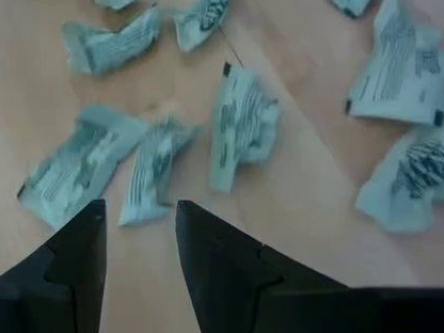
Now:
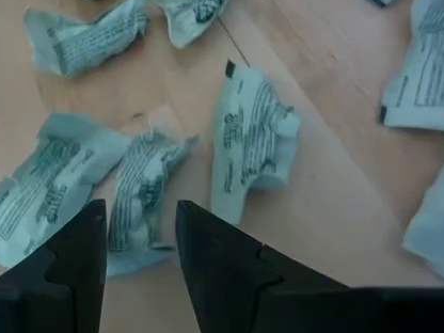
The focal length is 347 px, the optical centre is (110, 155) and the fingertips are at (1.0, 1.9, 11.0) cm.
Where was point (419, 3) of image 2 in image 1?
[382, 16]
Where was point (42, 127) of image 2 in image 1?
[76, 116]
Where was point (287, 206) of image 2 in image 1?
[268, 176]
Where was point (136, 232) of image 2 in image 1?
[150, 194]
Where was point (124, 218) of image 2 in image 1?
[141, 184]
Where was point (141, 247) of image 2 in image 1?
[150, 202]
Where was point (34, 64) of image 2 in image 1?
[69, 66]
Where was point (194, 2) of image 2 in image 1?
[199, 13]
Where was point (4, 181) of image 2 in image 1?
[48, 157]
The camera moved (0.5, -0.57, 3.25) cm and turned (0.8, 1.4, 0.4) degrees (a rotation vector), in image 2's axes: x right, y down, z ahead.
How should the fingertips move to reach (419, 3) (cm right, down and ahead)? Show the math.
In image 1: (382, 16)
Lens distortion: small
With the camera's turn undone = (382, 16) rotated by (-0.8, -1.4, -0.4) degrees = (366, 22)
Parallax in x = 366 - 419 = -53 px
Pixels from centre = 366 - 110 = 256 px
Depth = (focal length * move right - pixels from centre * move ahead) / parallax = (347 * 0.5 - 256 * 3.25) / (-53) = (173.5 - 832) / (-53) = -658.5 / (-53) = 12.4 cm
Right of the camera ~ 11.2 cm
Down from the camera ~ -5.5 cm
From the fingertips = (right, down, depth) - fingertips = (11.2, -5.5, 12.4) - (1.0, 1.9, 11.0) = (10.2, -7.4, 1.4) cm
If I closed now, would that point be between the fingertips? no
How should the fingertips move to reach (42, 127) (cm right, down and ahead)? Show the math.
In image 1: (76, 116)
Lens distortion: small
With the camera's turn undone = (76, 116) rotated by (-0.8, -1.4, -0.4) degrees = (67, 121)
Parallax in x = 67 - 42 = 25 px
Pixels from centre = 67 - 110 = -43 px
Depth = (focal length * move right - pixels from centre * move ahead) / parallax = (347 * 0.5 - (-43) * 3.25) / 25 = (173.5 - (-139.75)) / 25 = 313.25 / 25 = 12.5 cm
Right of the camera = (x - centre x) * depth / focal length = (42 - 110) * 12.5 / 347 = -2.4 cm
Down from the camera = (y - centre y) * depth / focal length = (127 - 155) * 12.5 / 347 = -1.0 cm
From the fingertips = (right, down, depth) - fingertips = (-2.4, -1.0, 12.5) - (1.0, 1.9, 11.0) = (-3.4, -2.9, 1.5) cm
If I closed now, would that point be between the fingertips? no
